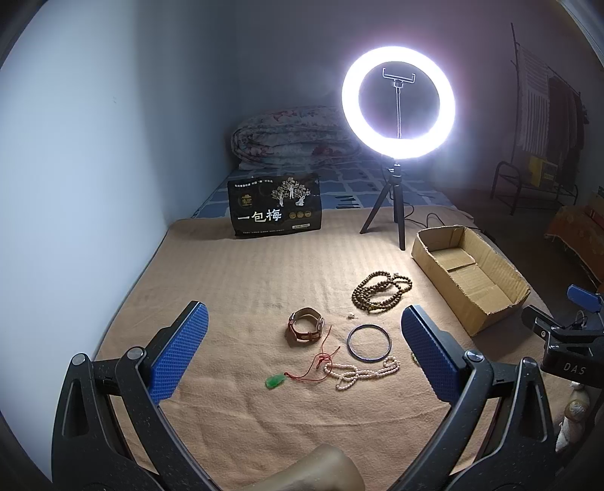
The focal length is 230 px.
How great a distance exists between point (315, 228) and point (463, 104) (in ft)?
5.760

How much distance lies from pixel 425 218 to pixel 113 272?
83.3cm

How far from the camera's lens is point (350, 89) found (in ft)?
1.303

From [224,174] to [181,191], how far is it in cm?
43.6

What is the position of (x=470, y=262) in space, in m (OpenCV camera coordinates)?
(0.391, 0.056, 0.435)

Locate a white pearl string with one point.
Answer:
(361, 372)

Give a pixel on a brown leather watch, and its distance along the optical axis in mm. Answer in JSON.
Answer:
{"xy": [307, 326], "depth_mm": 357}

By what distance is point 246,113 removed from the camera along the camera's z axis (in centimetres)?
135.4

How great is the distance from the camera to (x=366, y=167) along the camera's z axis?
3.758ft

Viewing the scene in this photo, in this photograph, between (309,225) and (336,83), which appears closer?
(309,225)

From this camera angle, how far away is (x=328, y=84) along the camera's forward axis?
4.177 ft

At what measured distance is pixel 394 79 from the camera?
36.7 cm

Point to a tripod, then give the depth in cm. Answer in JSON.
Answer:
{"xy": [398, 196], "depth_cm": 50.7}

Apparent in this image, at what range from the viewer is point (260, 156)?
1158mm

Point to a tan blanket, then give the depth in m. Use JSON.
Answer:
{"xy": [242, 272], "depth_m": 0.478}

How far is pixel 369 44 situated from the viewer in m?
1.115

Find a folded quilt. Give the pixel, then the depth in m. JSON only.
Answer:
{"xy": [291, 138], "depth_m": 1.135}

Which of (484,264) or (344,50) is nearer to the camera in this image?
(484,264)

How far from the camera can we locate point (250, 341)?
0.332 m

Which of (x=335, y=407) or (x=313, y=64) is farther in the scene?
(x=313, y=64)

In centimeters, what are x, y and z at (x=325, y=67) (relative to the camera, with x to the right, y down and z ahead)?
(15.0, -111.6, 121.6)

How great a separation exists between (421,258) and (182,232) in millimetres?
632

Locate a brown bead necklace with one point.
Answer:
(379, 293)
